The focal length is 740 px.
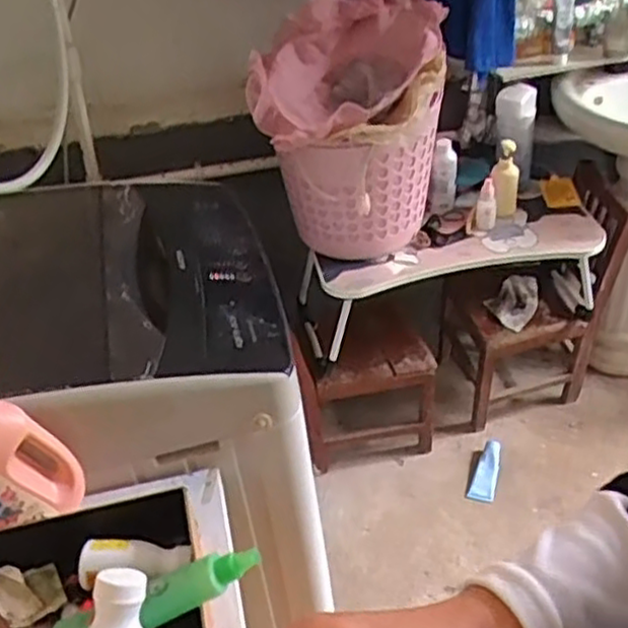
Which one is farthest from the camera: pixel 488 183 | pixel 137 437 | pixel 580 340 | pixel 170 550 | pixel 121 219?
pixel 580 340

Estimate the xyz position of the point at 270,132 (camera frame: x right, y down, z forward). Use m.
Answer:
(-0.078, -0.324, 1.355)

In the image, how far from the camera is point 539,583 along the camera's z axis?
1.054 feet

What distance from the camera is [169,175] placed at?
1.604 metres

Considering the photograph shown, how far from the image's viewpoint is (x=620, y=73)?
5.431 ft

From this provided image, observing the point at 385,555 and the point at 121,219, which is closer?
the point at 121,219

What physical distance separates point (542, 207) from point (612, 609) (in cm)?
135.4

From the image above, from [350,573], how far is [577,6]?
1303 millimetres

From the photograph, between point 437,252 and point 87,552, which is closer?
point 87,552

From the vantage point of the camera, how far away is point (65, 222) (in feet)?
3.516

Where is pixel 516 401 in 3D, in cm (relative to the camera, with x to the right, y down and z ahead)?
(50.6, 21.8, 182.8)

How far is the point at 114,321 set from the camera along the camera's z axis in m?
0.890

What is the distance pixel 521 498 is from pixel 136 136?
118.2 centimetres

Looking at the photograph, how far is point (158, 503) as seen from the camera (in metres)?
0.743

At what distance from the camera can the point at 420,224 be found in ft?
5.047

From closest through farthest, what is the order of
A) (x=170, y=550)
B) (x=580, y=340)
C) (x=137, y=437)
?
(x=170, y=550)
(x=137, y=437)
(x=580, y=340)

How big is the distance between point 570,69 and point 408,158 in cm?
50.8

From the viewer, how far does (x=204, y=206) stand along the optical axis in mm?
1152

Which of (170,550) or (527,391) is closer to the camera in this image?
(170,550)

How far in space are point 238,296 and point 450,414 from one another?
1044mm

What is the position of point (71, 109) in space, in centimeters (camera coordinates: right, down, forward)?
(-47.3, -39.8, 148.4)

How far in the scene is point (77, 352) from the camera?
33.85 inches

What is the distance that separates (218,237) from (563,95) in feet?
3.128
